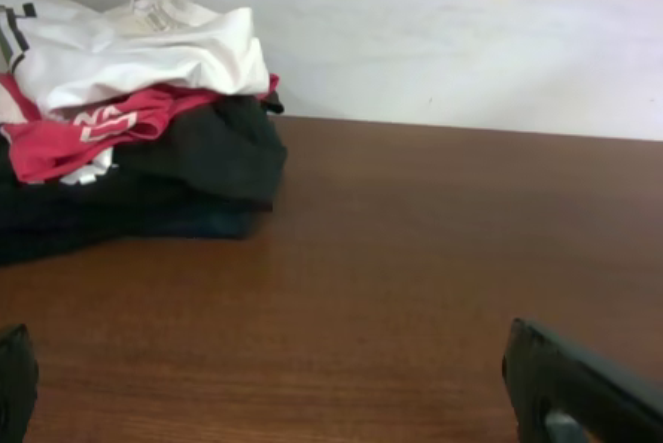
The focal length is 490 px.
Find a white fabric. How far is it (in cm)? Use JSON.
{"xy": [158, 41], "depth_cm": 39.3}
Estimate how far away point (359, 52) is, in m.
0.587
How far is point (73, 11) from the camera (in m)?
0.441
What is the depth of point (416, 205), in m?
0.460
